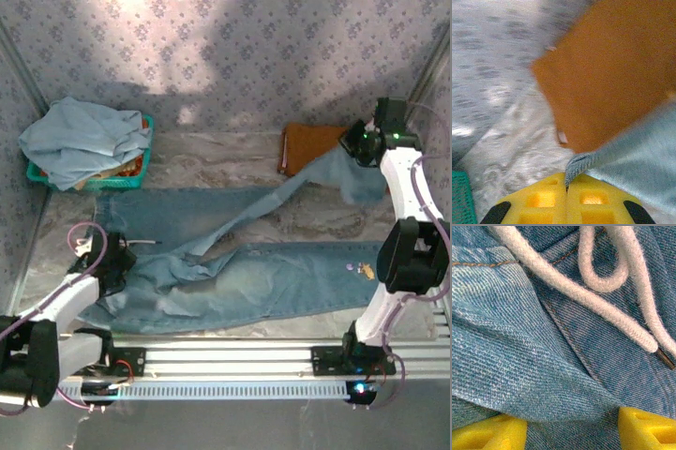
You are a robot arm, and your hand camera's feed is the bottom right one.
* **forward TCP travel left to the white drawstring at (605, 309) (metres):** 0.014
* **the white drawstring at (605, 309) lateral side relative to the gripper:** right
